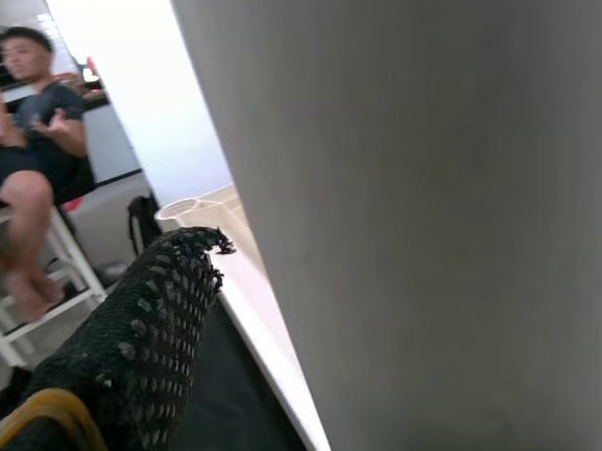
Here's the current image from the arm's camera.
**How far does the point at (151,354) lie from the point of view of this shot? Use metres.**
0.064 metres

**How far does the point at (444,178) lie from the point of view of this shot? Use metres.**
0.039 metres

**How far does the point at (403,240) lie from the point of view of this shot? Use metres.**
0.041 metres

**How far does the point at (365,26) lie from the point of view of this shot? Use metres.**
0.035 metres

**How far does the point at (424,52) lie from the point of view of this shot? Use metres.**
0.032 metres

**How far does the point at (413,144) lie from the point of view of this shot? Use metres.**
0.040 metres

